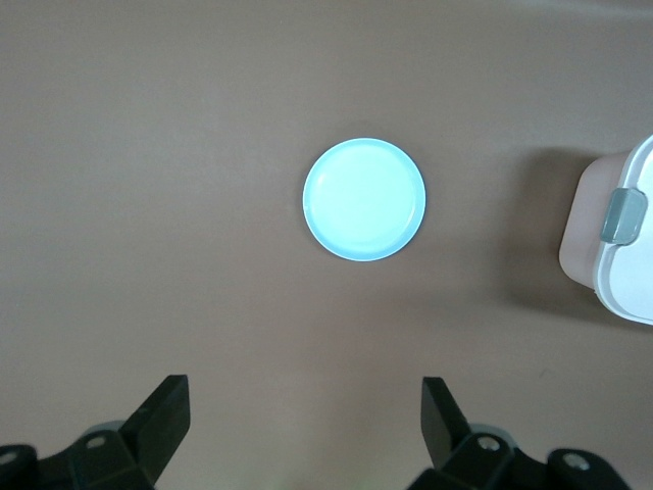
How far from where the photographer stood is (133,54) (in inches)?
23.50

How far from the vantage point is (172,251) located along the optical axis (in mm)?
638

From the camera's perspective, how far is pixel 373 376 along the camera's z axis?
65.9 cm

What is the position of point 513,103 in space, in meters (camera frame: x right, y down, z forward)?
(0.278, -0.220, 0.593)

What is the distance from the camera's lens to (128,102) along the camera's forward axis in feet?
1.991

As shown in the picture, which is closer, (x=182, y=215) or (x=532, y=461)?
(x=532, y=461)

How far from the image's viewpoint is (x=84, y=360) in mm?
668

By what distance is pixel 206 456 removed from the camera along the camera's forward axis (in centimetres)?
68.8

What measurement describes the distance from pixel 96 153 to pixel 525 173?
26.46 inches

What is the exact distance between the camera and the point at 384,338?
2.131ft

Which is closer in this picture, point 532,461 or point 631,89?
point 532,461

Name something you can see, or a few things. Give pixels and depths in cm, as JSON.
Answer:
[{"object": "white lidded box", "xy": [624, 250], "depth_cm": 46.5}, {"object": "light blue plate", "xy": [364, 199], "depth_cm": 61.2}]

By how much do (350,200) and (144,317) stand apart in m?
0.392

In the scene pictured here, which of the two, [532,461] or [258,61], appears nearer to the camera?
[532,461]

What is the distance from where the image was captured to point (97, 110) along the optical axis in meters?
0.610

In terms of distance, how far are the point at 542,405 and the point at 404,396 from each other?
23.2cm

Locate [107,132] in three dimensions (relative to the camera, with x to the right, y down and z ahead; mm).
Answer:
(-348, -183, 614)

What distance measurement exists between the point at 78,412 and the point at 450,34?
86.9 cm
